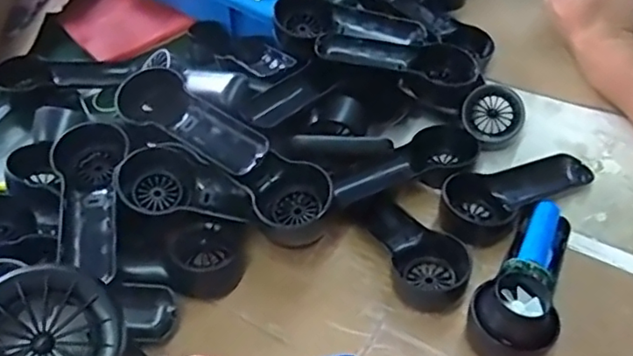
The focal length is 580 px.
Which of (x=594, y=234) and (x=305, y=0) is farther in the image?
(x=305, y=0)

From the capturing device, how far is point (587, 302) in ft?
1.486

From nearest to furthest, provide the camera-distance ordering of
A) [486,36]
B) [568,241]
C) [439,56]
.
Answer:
1. [568,241]
2. [439,56]
3. [486,36]

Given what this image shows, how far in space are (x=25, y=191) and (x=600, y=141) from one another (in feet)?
1.739

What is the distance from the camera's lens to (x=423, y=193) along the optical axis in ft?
1.747

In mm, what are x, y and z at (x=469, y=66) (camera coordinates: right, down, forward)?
(148, -108, 552)

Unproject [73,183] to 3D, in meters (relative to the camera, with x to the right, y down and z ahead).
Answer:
(-0.197, 0.004, 0.471)

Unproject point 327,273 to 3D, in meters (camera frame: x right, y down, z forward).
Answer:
(0.009, 0.078, 0.477)

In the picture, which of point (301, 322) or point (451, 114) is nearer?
point (301, 322)

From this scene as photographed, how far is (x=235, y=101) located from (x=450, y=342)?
261mm

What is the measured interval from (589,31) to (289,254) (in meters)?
0.382

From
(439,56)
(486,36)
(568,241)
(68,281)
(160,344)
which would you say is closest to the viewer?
(68,281)

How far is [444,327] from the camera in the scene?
44.6 centimetres

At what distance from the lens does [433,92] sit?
0.565 m

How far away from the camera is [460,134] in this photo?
1.785ft

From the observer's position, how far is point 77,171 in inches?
19.59

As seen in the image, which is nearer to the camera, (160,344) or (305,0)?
(160,344)

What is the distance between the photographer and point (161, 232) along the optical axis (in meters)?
0.472

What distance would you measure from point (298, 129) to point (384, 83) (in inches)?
4.22

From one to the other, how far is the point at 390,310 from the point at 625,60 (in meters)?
0.341

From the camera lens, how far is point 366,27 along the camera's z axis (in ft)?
1.908

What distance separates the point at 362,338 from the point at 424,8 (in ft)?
1.286

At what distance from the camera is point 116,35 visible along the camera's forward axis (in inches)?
28.01
